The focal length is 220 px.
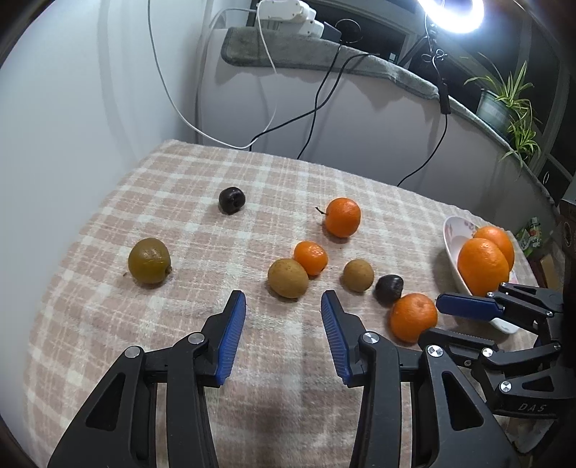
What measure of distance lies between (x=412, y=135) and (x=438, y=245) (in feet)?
0.950

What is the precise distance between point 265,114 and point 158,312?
0.404 metres

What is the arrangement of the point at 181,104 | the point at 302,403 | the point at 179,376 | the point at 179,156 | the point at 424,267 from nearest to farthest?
1. the point at 179,376
2. the point at 302,403
3. the point at 424,267
4. the point at 179,156
5. the point at 181,104

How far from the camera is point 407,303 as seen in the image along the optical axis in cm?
14.0

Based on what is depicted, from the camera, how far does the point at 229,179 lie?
0.240 m

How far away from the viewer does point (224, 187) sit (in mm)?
230

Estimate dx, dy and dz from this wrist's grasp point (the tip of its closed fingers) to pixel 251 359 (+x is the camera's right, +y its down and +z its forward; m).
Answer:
(-0.019, 0.039, -0.010)

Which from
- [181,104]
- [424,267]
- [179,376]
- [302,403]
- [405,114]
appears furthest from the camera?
[405,114]

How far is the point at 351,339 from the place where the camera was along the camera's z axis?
77mm

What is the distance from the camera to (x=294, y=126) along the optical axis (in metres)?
0.411

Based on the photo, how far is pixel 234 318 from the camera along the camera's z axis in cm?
9.5

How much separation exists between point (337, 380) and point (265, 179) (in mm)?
216

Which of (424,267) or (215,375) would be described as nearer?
(215,375)

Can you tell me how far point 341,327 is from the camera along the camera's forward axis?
0.086 m

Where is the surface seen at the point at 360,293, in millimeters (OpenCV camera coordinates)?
(64, 45, 172)

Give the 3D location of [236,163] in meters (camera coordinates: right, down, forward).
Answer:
(-0.059, -0.095, 0.264)

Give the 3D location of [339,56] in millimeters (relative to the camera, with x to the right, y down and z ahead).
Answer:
(100, -327, 284)

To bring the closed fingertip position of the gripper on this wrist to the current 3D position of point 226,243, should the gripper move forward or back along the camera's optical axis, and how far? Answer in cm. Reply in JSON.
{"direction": "forward", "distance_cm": 4.9}

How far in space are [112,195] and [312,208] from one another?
224 millimetres

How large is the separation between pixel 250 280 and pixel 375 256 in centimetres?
12.2

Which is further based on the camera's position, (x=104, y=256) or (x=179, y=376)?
(x=104, y=256)

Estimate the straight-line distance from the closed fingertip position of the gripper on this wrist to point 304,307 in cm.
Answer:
3.2

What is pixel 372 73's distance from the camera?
29.6cm

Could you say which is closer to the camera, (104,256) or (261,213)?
(104,256)

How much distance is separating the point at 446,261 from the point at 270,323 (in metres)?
0.229

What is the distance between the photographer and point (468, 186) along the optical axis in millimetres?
447

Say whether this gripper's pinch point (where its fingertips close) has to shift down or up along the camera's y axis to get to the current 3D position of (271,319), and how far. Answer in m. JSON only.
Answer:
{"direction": "down", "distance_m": 0.019}
